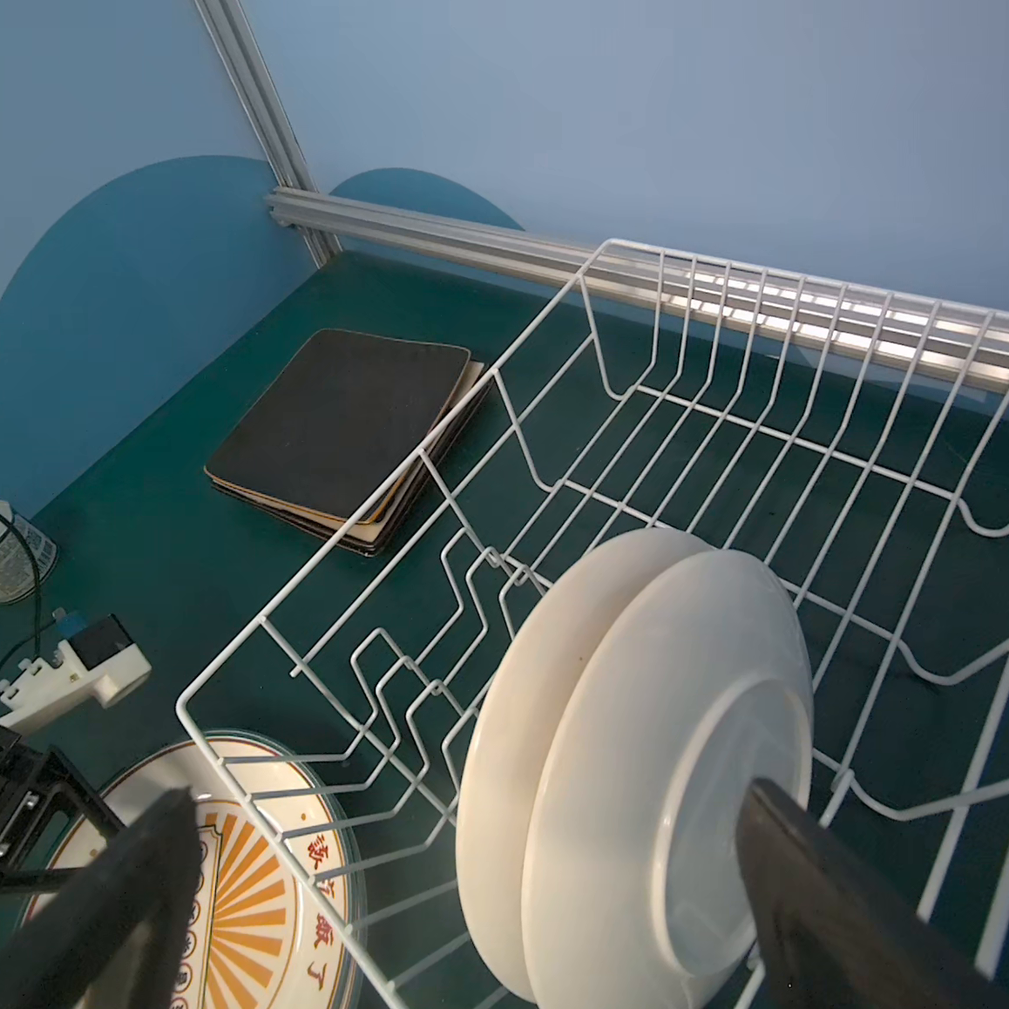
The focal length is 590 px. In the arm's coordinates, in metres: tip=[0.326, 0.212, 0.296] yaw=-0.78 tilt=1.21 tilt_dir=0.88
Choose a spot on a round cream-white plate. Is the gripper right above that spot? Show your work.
Round cream-white plate: pixel (267, 974)
Spot straight below the gripper: (549, 929)
Gap right in the image ~ -0.169 m
Gap up in the image ~ 0.000 m
Image right, in the arm's axes = (cos(yaw), sin(yaw)) = (cos(-0.78), sin(-0.78)) = (0.711, -0.703)
Image up, in the arm's axes = (-sin(yaw), cos(yaw)) = (0.703, 0.711)
Move = gap right * image right + gap up * image up = -0.169 * (0.711, -0.703) + 0.000 * (0.703, 0.711) = (-0.120, 0.119) m
New position = tip + move = (0.326, 0.212) + (-0.120, 0.119) = (0.206, 0.331) m
Distance to move = sqrt((-0.120)**2 + 0.119**2) = 0.169 m
Lined up (within 0.02 m)? 0.169 >= 0.02, so no
